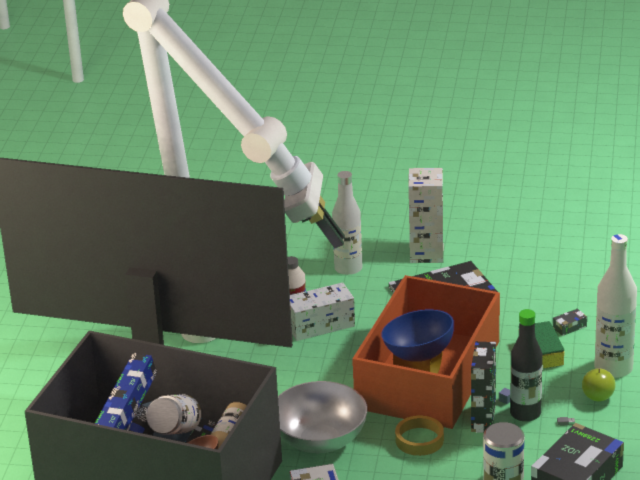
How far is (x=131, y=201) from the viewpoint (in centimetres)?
389.6

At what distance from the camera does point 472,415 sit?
12.933 ft

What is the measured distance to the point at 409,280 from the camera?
4.201 meters

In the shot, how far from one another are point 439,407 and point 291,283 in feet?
1.543

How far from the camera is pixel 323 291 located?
425.5 centimetres

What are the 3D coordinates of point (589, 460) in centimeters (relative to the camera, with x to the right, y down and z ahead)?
(49.0, 40.1, 378.6)

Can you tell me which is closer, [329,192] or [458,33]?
[329,192]

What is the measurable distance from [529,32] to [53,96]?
1220mm

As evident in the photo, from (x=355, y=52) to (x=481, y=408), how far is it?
5.163 feet

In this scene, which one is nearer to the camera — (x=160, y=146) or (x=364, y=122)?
(x=160, y=146)

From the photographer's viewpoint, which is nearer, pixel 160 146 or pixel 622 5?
pixel 160 146

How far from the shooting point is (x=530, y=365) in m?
3.913

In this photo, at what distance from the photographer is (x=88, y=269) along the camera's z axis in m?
4.012

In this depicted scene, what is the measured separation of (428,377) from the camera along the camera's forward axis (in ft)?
12.891

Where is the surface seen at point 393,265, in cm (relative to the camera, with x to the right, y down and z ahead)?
(15.7, 5.4, 445.3)

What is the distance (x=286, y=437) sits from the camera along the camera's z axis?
3.883 metres

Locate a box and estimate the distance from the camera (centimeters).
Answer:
(426, 215), 439.0 centimeters

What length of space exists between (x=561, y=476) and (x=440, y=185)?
825 millimetres
